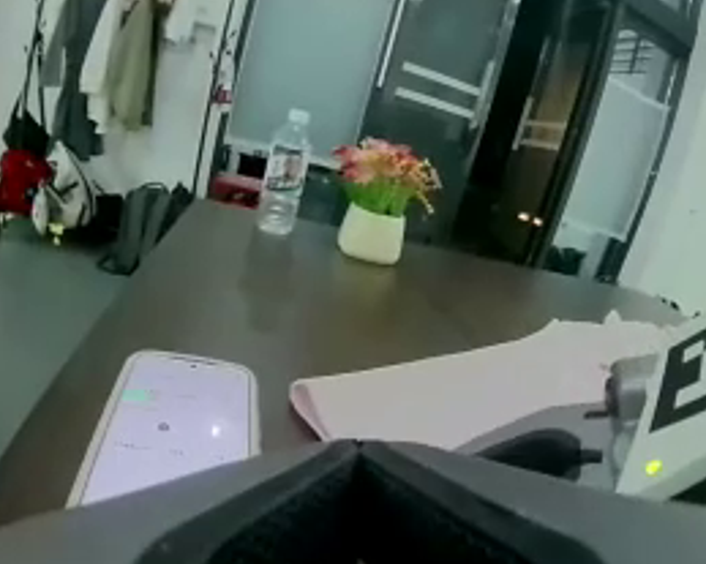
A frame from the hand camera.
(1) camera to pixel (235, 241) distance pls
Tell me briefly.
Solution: Maybe 57.1 cm.
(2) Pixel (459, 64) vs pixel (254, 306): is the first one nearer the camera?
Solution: No.
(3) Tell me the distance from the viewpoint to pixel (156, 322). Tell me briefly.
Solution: Estimated at 32.9 cm.
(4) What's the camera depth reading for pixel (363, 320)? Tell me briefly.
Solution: Approximately 44.9 cm.
